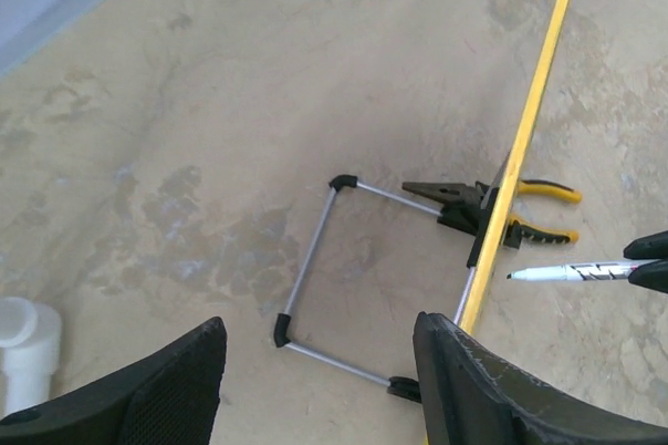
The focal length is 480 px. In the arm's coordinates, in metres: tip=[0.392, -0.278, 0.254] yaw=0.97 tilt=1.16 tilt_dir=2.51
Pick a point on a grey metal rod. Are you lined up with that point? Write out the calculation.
Grey metal rod: at (292, 345)
Where the gripper would land if it went straight down: (317, 369)
Gap right in the picture ≈ -0.020 m
Gap up in the picture ≈ 0.017 m
Picture right, in the arm's axes = (cos(yaw), sin(yaw)) = (cos(0.97), sin(0.97)) = (0.565, 0.825)
Picture up, in the arm's axes = (-sin(yaw), cos(yaw)) = (-0.825, 0.565)
Move = gap right × picture right + gap up × picture up = -0.020 × (0.565, 0.825) + 0.017 × (-0.825, 0.565) = (-0.025, -0.007) m
Target = tip + move = (0.392, -0.278) + (-0.025, -0.007) = (0.367, -0.285) m
Distance to move = √((-0.025)² + (-0.007)²) = 0.026 m
Lined up (within 0.02 m)? 0.026 ≥ 0.02, so no
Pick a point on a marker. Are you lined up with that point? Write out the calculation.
Marker: at (611, 270)
Where the gripper would land if it went straight down: (317, 369)
Gap right in the picture ≈ 0.156 m
Gap up in the picture ≈ 0.045 m
Picture right, in the arm's axes = (cos(yaw), sin(yaw)) = (cos(0.97), sin(0.97)) = (0.565, 0.825)
Picture up, in the arm's axes = (-sin(yaw), cos(yaw)) = (-0.825, 0.565)
Move = gap right × picture right + gap up × picture up = 0.156 × (0.565, 0.825) + 0.045 × (-0.825, 0.565) = (0.051, 0.154) m
Target = tip + move = (0.392, -0.278) + (0.051, 0.154) = (0.443, -0.124) m
Distance to move = √(0.051² + 0.154²) = 0.162 m
Lined up (within 0.02 m)? 0.162 ≥ 0.02, so no
